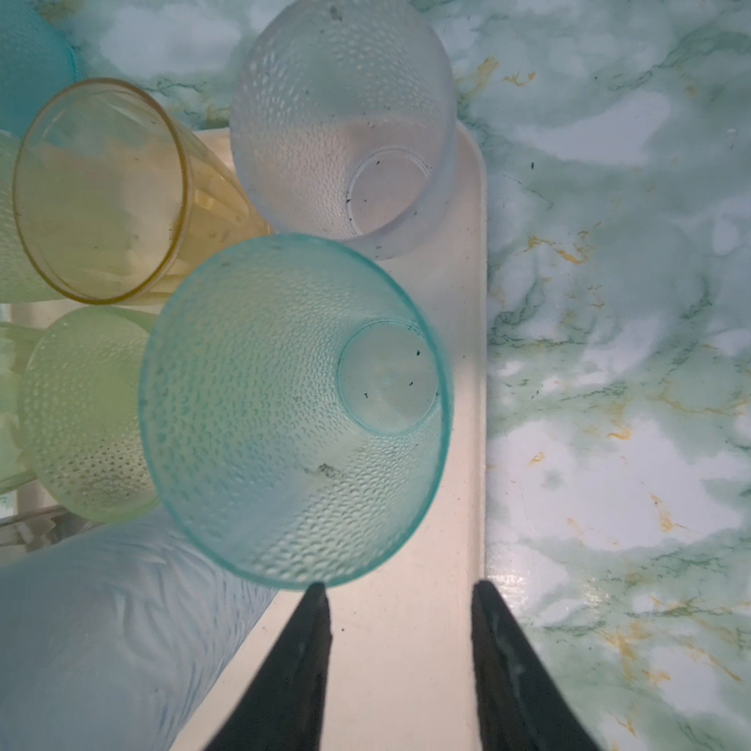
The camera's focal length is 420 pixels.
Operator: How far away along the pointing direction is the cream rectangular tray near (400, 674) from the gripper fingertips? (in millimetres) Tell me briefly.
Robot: Approximately 64 mm.
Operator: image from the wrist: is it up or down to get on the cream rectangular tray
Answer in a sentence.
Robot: That's a move down.
